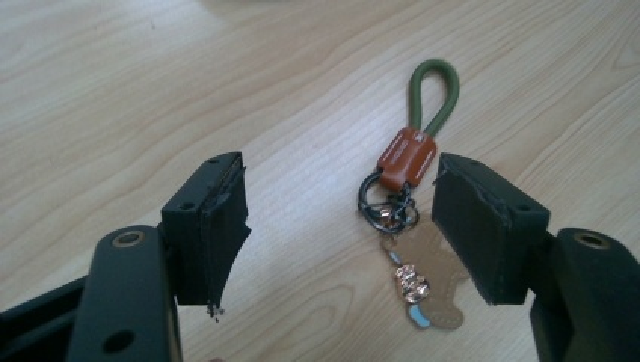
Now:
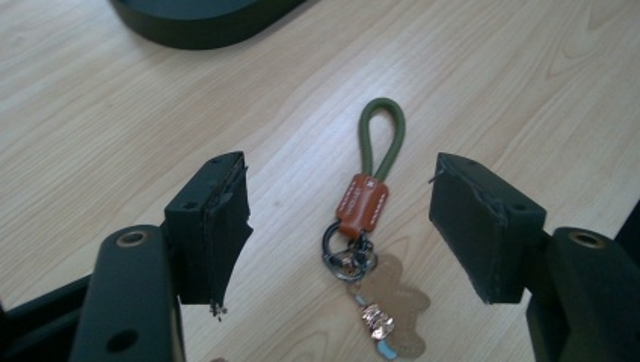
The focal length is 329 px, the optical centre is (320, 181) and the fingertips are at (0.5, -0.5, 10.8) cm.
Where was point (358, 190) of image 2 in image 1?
[405, 142]
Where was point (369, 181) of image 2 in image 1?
[417, 135]
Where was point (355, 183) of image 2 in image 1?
[401, 136]
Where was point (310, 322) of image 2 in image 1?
[336, 273]
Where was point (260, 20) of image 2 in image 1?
out of view
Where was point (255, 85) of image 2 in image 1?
[307, 30]
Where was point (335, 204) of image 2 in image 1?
[378, 154]
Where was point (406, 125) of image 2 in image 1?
[460, 91]
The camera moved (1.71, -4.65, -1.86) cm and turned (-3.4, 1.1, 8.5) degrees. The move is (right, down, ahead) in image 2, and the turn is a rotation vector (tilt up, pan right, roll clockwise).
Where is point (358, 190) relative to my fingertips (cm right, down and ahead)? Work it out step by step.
Same point in image 1: (405, 142)
Lens distortion: small
With the camera's turn undone = (405, 142) rotated by (3.4, -1.1, -8.5) degrees = (391, 111)
Parallax in y = 111 − 190 = -79 px
Pixels from centre = 111 − 181 = -70 px
Depth = (focal length × move down − pixels from centre × move ahead) / parallax = (329 × (-4.65) − (-70) × (-1.86)) / (-79) = (-1529.85 − 130.2) / (-79) = -1660.05 / (-79) = 21.0 cm
Right of the camera = (x − centre x) × depth / focal length = (358 − 320) × 21.0 / 329 = 2.4 cm
Down from the camera = (y − centre y) × depth / focal length = (190 − 181) × 21.0 / 329 = 0.6 cm
From the fingertips = (right, down, depth) − fingertips = (2.4, 0.6, 21.0) − (0.5, -0.5, 10.8) = (1.9, 1.1, 10.2) cm
Between the fingers? no
